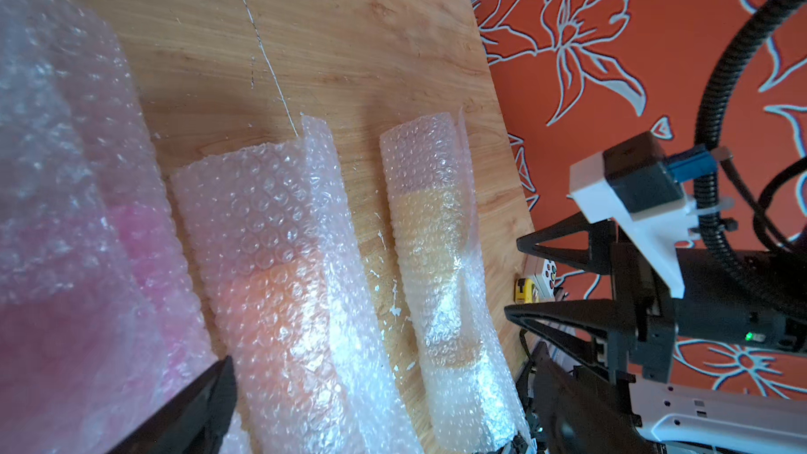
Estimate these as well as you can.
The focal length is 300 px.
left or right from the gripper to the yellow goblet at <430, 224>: right
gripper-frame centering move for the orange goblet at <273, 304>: left by 59 mm; down by 27 mm
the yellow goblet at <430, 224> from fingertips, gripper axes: right by 47 mm; down by 61 mm; forward by 197 mm
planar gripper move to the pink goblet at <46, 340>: left by 104 mm; up by 12 mm
